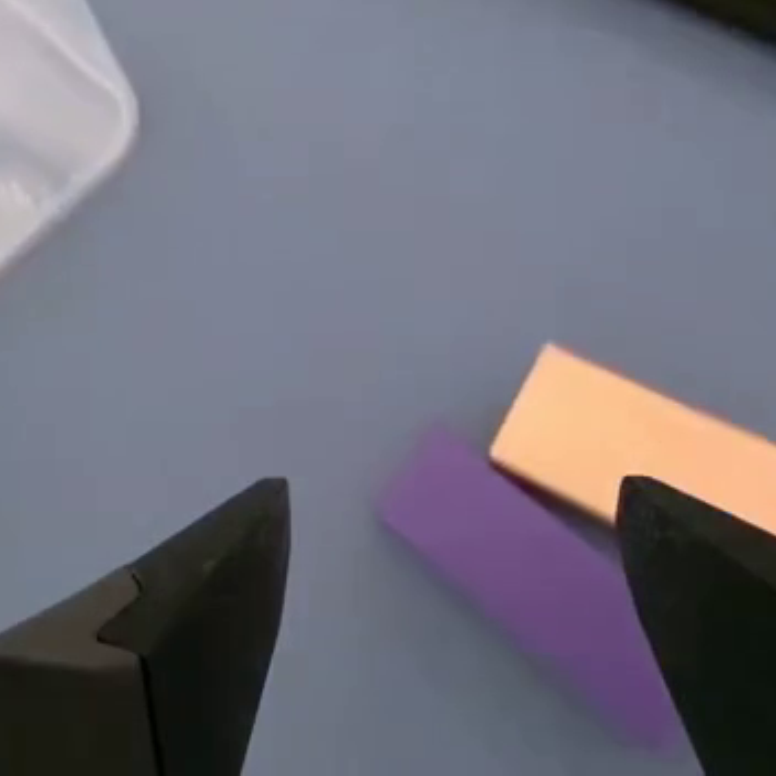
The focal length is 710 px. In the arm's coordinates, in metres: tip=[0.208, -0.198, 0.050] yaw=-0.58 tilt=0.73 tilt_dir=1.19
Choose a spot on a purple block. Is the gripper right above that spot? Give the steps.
Purple block: pixel (539, 578)
Where the gripper would land: (471, 549)
Gap right in the picture ≈ 0.014 m
Gap up in the picture ≈ -0.007 m
Picture right, in the arm's axes = (cos(yaw), sin(yaw)) = (cos(-0.58), sin(-0.58)) = (0.836, -0.548)
Picture up, in the arm's axes = (-sin(yaw), cos(yaw)) = (0.548, 0.836)
Move = gap right × picture right + gap up × picture up = 0.014 × (0.836, -0.548) + (-0.007) × (0.548, 0.836) = (0.008, -0.014) m
Target = tip + move = (0.208, -0.198) + (0.008, -0.014) = (0.216, -0.212) m
Length of the move = √(0.008² + (-0.014)²) = 0.016 m
Lined up (within 0.02 m)? 0.016 < 0.02, so yes
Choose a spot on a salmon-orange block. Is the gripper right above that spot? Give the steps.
Salmon-orange block: pixel (596, 430)
Where the gripper would land: (471, 549)
Gap right in the picture ≈ 0.029 m
Gap up in the picture ≈ 0.024 m
Picture right, in the arm's axes = (cos(yaw), sin(yaw)) = (cos(-0.58), sin(-0.58)) = (0.836, -0.548)
Picture up, in the arm's axes = (-sin(yaw), cos(yaw)) = (0.548, 0.836)
Move = gap right × picture right + gap up × picture up = 0.029 × (0.836, -0.548) + 0.024 × (0.548, 0.836) = (0.037, 0.004) m
Target = tip + move = (0.208, -0.198) + (0.037, 0.004) = (0.245, -0.194) m
Length of the move = √(0.037² + 0.004²) = 0.037 m
Lined up (within 0.02 m)? 0.037 ≥ 0.02, so no
